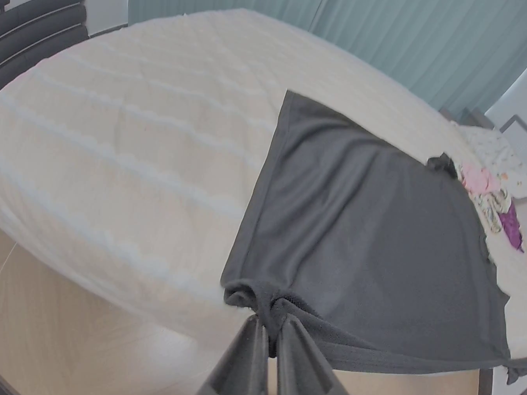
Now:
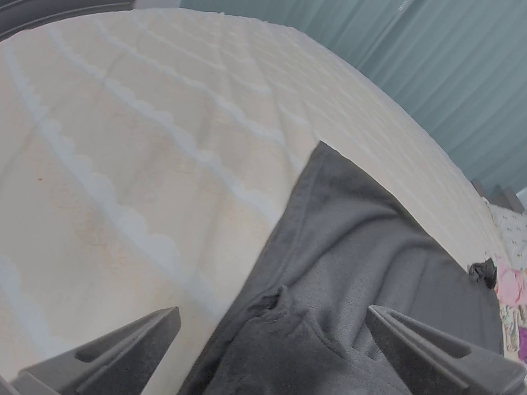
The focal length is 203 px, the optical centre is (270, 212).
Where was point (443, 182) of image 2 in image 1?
[398, 109]
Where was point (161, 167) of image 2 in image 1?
[210, 115]
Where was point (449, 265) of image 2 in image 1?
[402, 156]
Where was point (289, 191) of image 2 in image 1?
[277, 118]
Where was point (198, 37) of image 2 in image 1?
[181, 40]
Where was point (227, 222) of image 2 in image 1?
[251, 133]
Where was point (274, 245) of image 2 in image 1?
[277, 139]
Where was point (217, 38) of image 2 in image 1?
[194, 38]
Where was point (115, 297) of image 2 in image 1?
[213, 163]
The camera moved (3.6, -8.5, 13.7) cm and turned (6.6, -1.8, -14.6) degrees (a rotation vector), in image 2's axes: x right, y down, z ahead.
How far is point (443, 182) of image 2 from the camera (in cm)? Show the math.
Same point in image 1: (398, 109)
Lens distortion: too large to triangulate
Estimated depth ≈ 50.0 cm
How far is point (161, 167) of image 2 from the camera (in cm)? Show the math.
Same point in image 1: (210, 115)
Lens distortion: too large to triangulate
Estimated depth ≈ 13.3 cm
